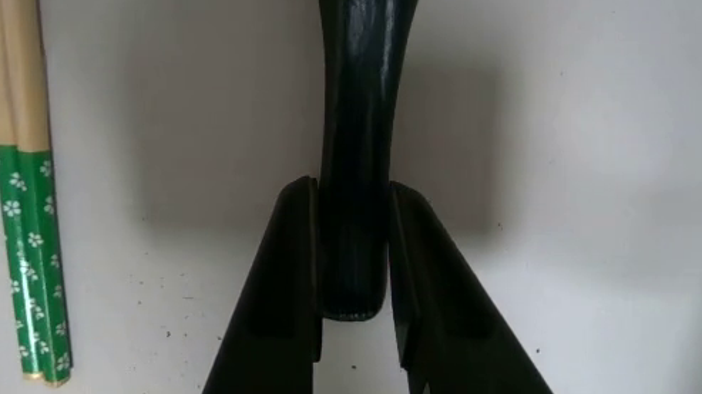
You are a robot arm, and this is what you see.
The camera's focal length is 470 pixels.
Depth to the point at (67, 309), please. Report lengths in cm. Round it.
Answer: 15 cm
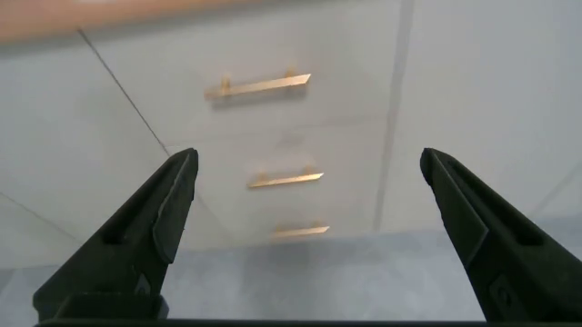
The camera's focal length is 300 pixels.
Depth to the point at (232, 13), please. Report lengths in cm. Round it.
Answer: 38 cm
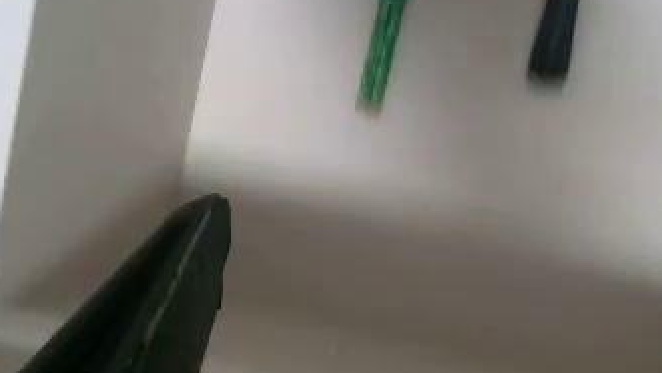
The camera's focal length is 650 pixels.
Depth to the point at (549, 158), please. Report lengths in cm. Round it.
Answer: 37 cm
